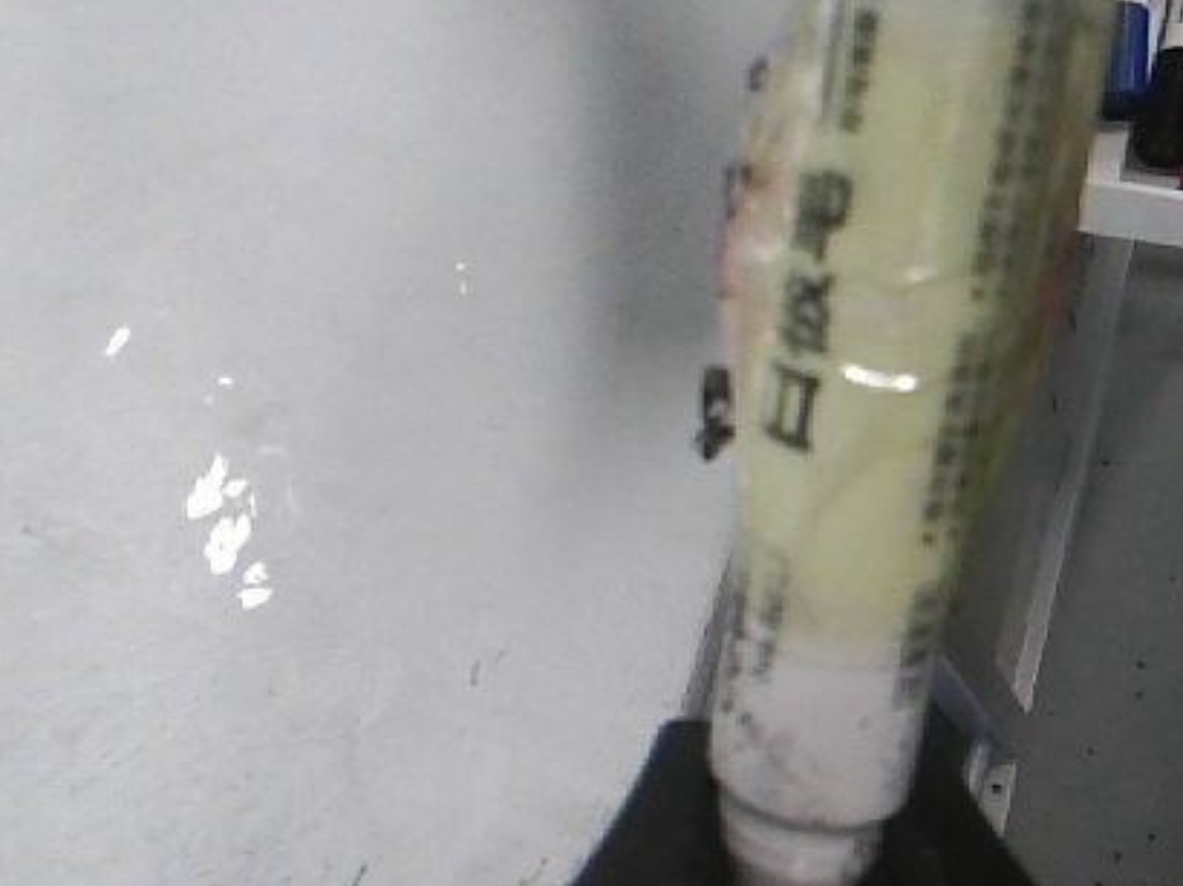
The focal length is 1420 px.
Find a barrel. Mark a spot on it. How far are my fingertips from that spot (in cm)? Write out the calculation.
Where the fingertips would meet: pixel (796, 832), depth ≈ 11.6 cm
Barrel: pixel (901, 370), depth ≈ 8.2 cm
Ahead = object depth - fingertip depth = 8.2 - 11.6 = -3.4 cm
Right of the fingertips ≈ 0.6 cm
Down from the fingertips ≈ -3.6 cm
Total distance = √(ahead² + right² + down²) = √((-3.4)² + 0.6² + (-3.6)²) = 5.0 cm
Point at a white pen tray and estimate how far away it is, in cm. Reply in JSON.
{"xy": [1144, 197], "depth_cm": 38.1}
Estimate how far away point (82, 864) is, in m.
0.151
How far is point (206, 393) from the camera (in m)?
0.165
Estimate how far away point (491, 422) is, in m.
0.183
